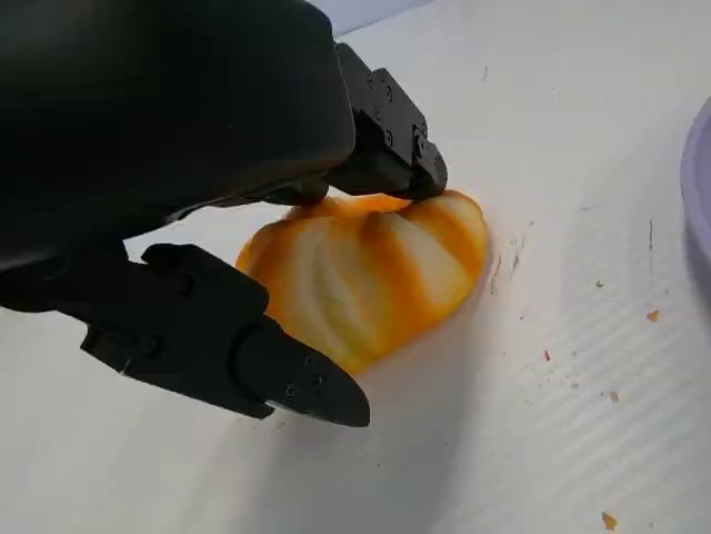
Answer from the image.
### How far are the surface at [53, 342] and the bread at [372, 273] from each other? (in cm) Leave out the unit.
28.7

### Tell me the distance between the camera and the bread at [372, 273]. (in cm) Leave out the unit.
15.1

### What's the 3D distance the surface at [294, 442] to the surface at [186, 324]? (in cm) Leave out the unit.
9.4

### Range to the surface at [139, 516]? (in cm) Leave out the unit.
17.5

### Is the distance from the camera to the surface at [426, 506] smaller than the distance from the camera to the surface at [218, 350]? Return a boolean.
False

### Can you tell how much farther the camera is from the surface at [53, 342] than from the surface at [677, 377]? (in cm) Leave out the unit.
19.6

### Which is farther away in this picture, the surface at [294, 442] or the surface at [186, 324]?
surface at [294, 442]

### I want to know how far the surface at [218, 350] is from the surface at [677, 377]. (in cm) Leave out the unit.
12.2

